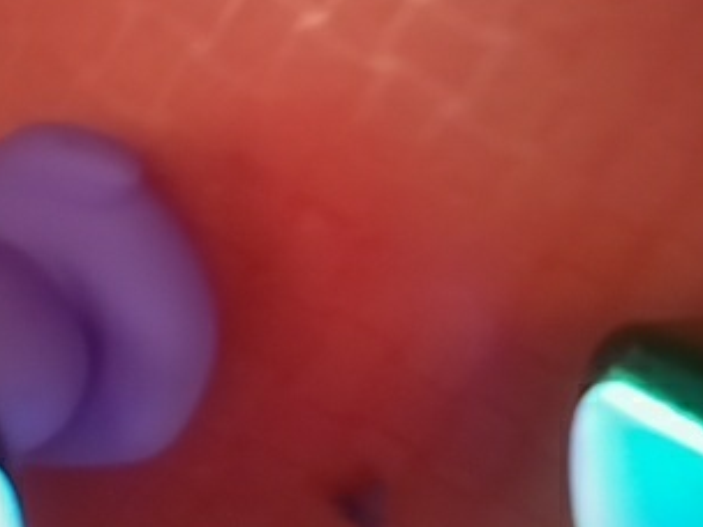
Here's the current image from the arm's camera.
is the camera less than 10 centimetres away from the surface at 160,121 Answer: yes
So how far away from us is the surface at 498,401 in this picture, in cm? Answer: The surface at 498,401 sits about 8.4 centimetres away.
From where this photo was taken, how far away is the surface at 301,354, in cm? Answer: It's 8.2 centimetres away.
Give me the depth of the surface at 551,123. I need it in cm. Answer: 7.8 centimetres or so.
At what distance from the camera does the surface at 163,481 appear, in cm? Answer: 8.3 centimetres, roughly.
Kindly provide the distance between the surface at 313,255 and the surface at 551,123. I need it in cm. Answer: It comes to 2.8 centimetres.
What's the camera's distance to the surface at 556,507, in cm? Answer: The surface at 556,507 sits about 8.6 centimetres away.
